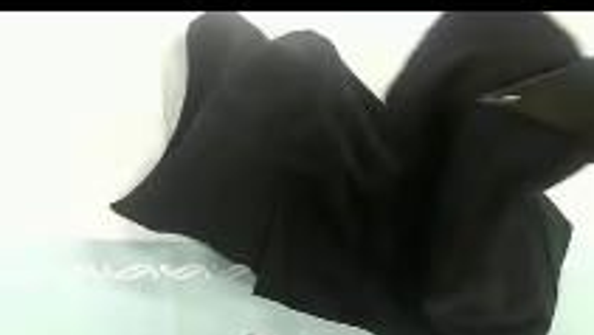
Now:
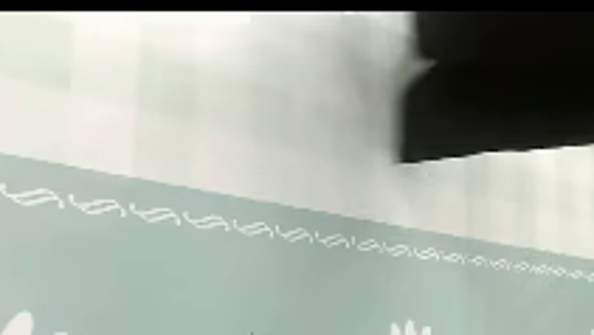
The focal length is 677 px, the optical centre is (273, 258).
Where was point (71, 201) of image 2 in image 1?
[107, 271]
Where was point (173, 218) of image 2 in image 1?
[202, 272]
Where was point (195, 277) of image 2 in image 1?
[229, 324]
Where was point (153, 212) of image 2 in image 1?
[183, 270]
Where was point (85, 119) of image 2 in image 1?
[112, 195]
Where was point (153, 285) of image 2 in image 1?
out of view
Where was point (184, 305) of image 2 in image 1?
out of view
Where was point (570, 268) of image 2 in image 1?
out of view
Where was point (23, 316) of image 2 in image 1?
out of view
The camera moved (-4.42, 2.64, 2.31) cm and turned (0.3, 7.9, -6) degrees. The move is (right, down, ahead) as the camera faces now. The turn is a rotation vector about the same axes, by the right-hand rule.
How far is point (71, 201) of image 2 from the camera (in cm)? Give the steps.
In image 1: (107, 271)
Lens distortion: small
Without the rotation = (107, 271) rotated by (-0.3, -7.9, 6) degrees = (3, 252)
Parallax in x = 3 - 71 = -68 px
Pixels from centre = 3 - 273 = -270 px
Depth = (focal length · move right - pixels from centre · move ahead) / parallax = (677 · (-4.42) - (-270) · 2.31) / (-68) = (-2992.34 - (-623.7)) / (-68) = -2368.64 / (-68) = 34.8 cm
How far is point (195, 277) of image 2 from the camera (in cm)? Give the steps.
In image 1: (229, 324)
Lens distortion: small
Without the rotation = (229, 324) rotated by (-0.3, -7.9, 6) degrees = (127, 319)
Parallax in x = 127 - 195 = -68 px
Pixels from centre = 127 - 273 = -146 px
Depth = (focal length · move right - pixels from centre · move ahead) / parallax = (677 · (-4.42) - (-146) · 2.31) / (-68) = (-2992.34 - (-337.26)) / (-68) = -2655.08 / (-68) = 39.0 cm
